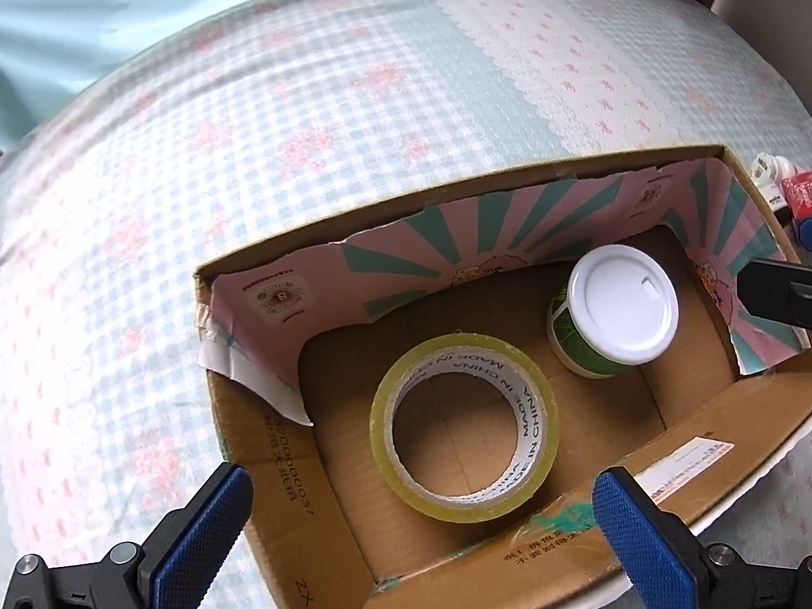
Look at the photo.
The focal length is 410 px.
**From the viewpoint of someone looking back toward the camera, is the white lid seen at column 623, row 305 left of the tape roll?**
Yes

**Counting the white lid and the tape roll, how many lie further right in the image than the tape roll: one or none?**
One

